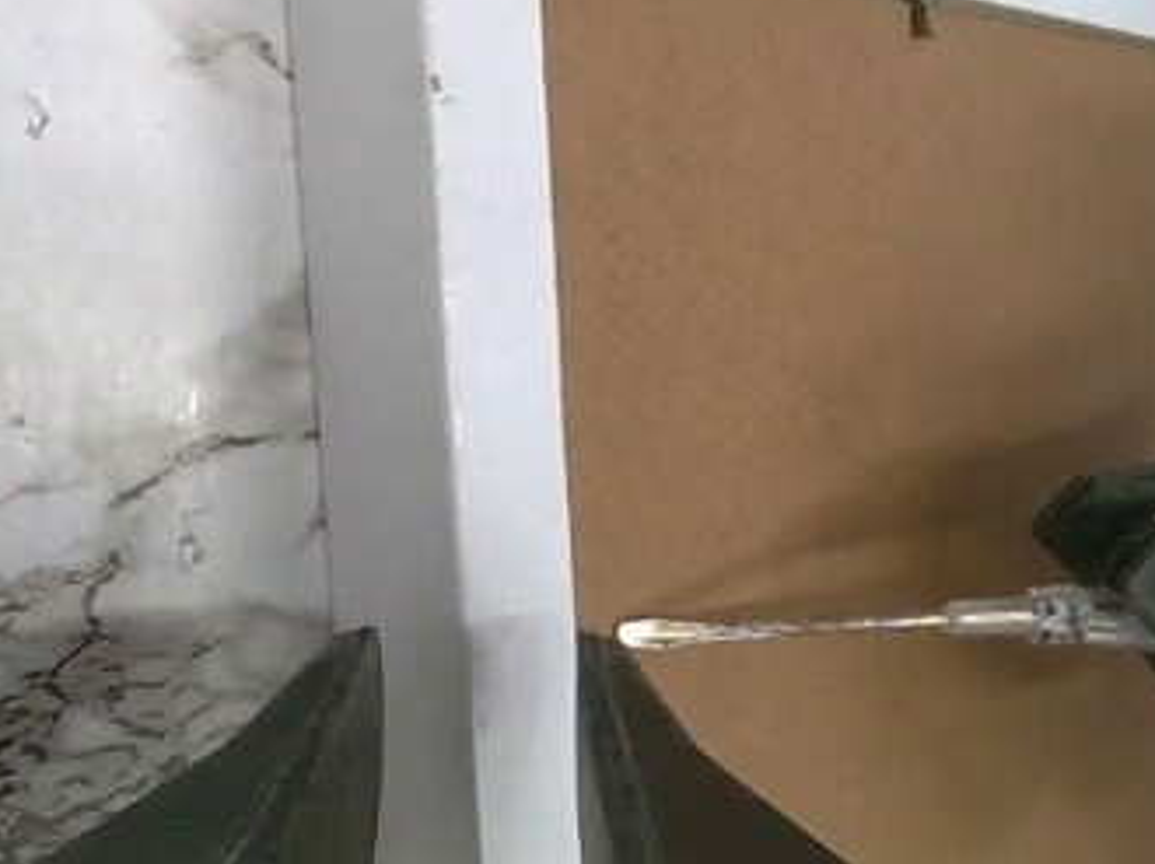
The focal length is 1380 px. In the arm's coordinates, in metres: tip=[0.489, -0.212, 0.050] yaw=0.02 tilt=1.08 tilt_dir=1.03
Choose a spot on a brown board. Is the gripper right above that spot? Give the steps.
Brown board: at (897, 281)
Where the gripper would land: (436, 659)
Error right in the picture ≈ 0.097 m
Error up in the picture ≈ 0.051 m
Picture right, in the arm's axes = (cos(yaw), sin(yaw)) = (cos(0.02), sin(0.02)) = (1.000, 0.020)
Picture up, in the arm's axes = (-sin(yaw), cos(yaw)) = (-0.020, 1.000)
Move = error right × picture right + error up × picture up = 0.097 × (1.000, 0.020) + 0.051 × (-0.020, 1.000) = (0.096, 0.053) m
Target = tip + move = (0.489, -0.212) + (0.096, 0.053) = (0.585, -0.159) m
Distance to move = √(0.096² + 0.053²) = 0.110 m
Lined up (within 0.02 m)? 0.110 ≥ 0.02, so no
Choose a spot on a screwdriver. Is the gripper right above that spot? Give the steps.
Screwdriver: at (1055, 613)
Where the gripper would land: (436, 659)
Error right in the picture ≈ 0.097 m
Error up in the picture ≈ -0.001 m
Picture right, in the arm's axes = (cos(yaw), sin(yaw)) = (cos(0.02), sin(0.02)) = (1.000, 0.020)
Picture up, in the arm's axes = (-sin(yaw), cos(yaw)) = (-0.020, 1.000)
Move = error right × picture right + error up × picture up = 0.097 × (1.000, 0.020) + (-0.001) × (-0.020, 1.000) = (0.097, 0.001) m
Target = tip + move = (0.489, -0.212) + (0.097, 0.001) = (0.586, -0.211) m
Distance to move = √(0.097² + 0.001²) = 0.097 m
Lined up (within 0.02 m)? 0.097 ≥ 0.02, so no
